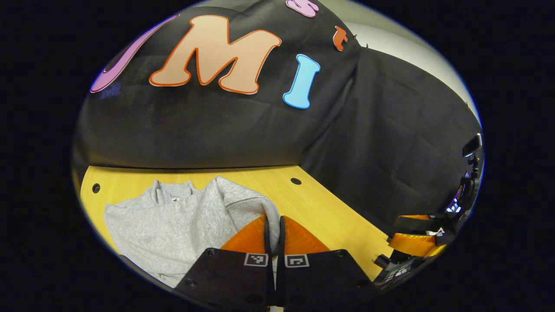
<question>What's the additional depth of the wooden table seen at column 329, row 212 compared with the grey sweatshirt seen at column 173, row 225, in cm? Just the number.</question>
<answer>24.6</answer>
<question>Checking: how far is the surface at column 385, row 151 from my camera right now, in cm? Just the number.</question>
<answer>57.9</answer>
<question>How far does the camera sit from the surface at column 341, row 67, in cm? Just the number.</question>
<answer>52.2</answer>
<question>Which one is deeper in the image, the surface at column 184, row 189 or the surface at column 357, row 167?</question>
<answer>surface at column 357, row 167</answer>
